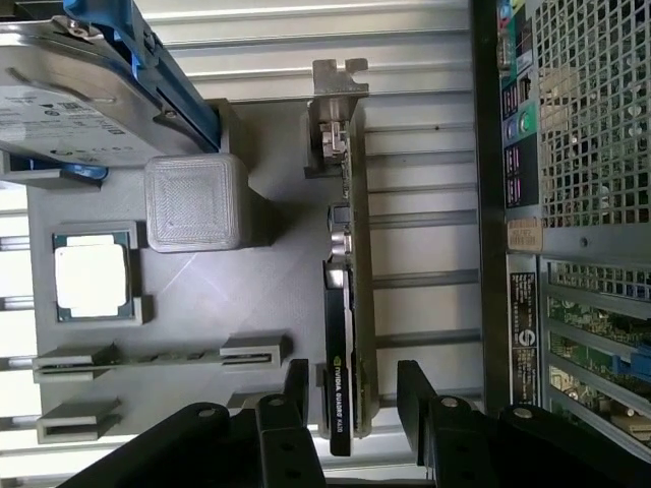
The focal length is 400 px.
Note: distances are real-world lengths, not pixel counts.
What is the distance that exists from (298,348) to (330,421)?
74 millimetres

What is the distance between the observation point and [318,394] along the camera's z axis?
0.259 meters

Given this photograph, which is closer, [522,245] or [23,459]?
[522,245]

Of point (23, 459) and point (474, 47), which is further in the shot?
point (23, 459)

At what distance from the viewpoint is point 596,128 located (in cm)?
16.0

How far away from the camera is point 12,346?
261 millimetres

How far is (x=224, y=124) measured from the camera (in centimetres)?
21.8

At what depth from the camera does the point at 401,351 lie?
0.264 metres

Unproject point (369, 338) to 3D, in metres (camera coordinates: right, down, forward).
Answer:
(0.028, 0.057, 0.255)

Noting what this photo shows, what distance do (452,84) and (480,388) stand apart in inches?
7.91

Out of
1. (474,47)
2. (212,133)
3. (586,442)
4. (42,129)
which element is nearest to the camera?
(586,442)

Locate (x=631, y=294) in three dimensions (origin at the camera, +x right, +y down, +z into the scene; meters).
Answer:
(0.112, 0.017, 0.146)

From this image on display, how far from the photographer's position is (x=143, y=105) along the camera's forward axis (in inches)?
6.06

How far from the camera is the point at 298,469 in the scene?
8.0cm

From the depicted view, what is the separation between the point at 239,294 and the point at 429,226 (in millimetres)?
130

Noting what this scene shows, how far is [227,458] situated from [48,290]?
0.216m

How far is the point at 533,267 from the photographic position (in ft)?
0.800
